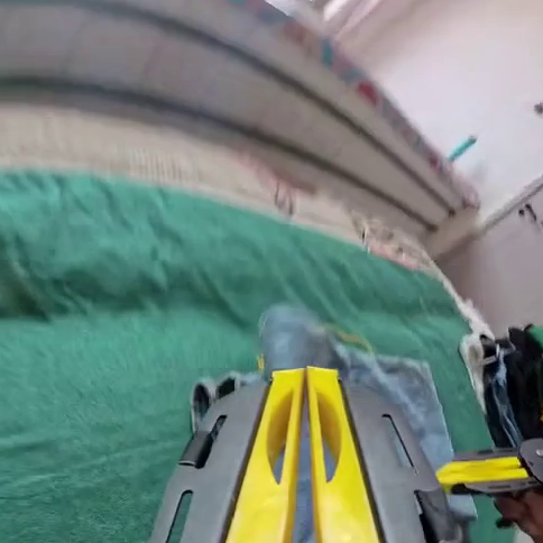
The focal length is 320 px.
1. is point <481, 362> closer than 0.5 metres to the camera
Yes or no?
no
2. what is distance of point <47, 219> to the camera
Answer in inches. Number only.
19.8
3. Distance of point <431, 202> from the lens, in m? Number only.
3.534
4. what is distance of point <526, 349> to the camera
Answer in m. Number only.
1.020
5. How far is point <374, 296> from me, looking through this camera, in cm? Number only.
100.8
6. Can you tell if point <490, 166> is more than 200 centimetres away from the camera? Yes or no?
yes
